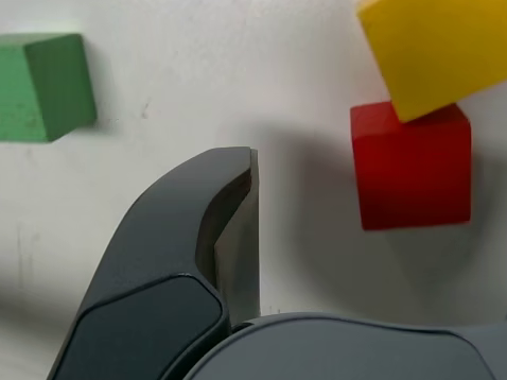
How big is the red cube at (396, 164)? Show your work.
True size ≈ 3.9 cm
Opposite edges: (355, 168), (471, 159)
Size in the image = √((471 − 355)² + (168 − 159)²) = 116 px
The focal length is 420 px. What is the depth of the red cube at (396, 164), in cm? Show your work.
Distance from the camera = focal length × true size / size in the image = 420 × 3.9 / 116 = 14.1 cm
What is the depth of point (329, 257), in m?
0.223
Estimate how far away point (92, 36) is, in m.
0.190
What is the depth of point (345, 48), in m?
0.170
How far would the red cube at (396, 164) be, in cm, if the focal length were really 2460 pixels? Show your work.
Distance from the camera = focal length × true size / size in the image = 2460 × 3.9 / 116 = 82.7 cm
